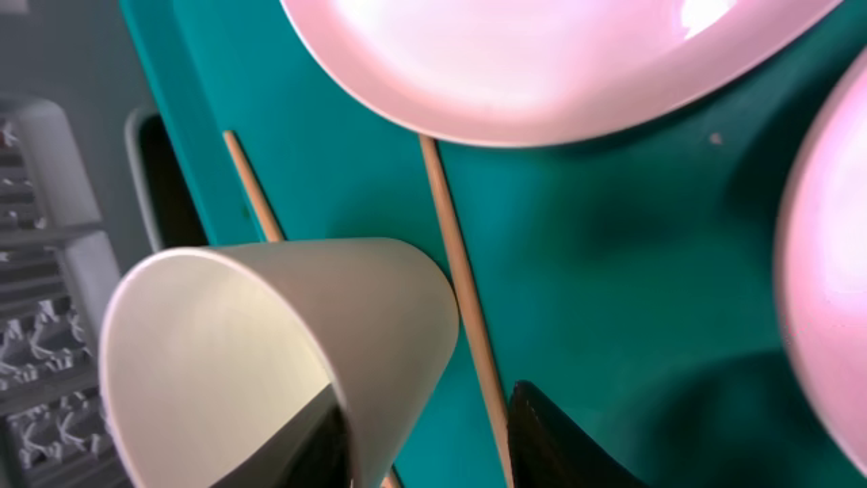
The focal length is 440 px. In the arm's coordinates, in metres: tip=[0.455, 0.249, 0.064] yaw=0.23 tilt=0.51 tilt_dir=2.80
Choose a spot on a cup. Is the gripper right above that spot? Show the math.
Cup: at (305, 309)
Where the gripper would land: (507, 317)
Offset right in the image ≈ -0.018 m
Offset up in the image ≈ 0.024 m
Image right, in the arm's axes = (cos(yaw), sin(yaw)) = (cos(0.23), sin(0.23)) = (0.974, 0.228)
Image up, in the arm's axes = (-sin(yaw), cos(yaw)) = (-0.228, 0.974)
Move = offset right · image right + offset up · image up = -0.018 · (0.974, 0.228) + 0.024 · (-0.228, 0.974) = (-0.023, 0.019) m
New position = tip + move = (0.455, 0.249) + (-0.023, 0.019) = (0.432, 0.268) m
Distance to move = √((-0.023)² + 0.019²) = 0.030 m
Lined up (within 0.02 m)? 0.030 ≥ 0.02, so no
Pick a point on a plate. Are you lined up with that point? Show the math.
Plate: at (510, 73)
Where the gripper would land: (507, 317)
Offset right in the image ≈ -0.001 m
Offset up in the image ≈ 0.078 m
Image right, in the arm's axes = (cos(yaw), sin(yaw)) = (cos(0.23), sin(0.23)) = (0.974, 0.228)
Image up, in the arm's axes = (-sin(yaw), cos(yaw)) = (-0.228, 0.974)
Move = offset right · image right + offset up · image up = -0.001 · (0.974, 0.228) + 0.078 · (-0.228, 0.974) = (-0.019, 0.076) m
New position = tip + move = (0.455, 0.249) + (-0.019, 0.076) = (0.436, 0.325) m
Distance to move = √((-0.019)² + 0.076²) = 0.078 m
Lined up (within 0.02 m)? 0.078 ≥ 0.02, so no
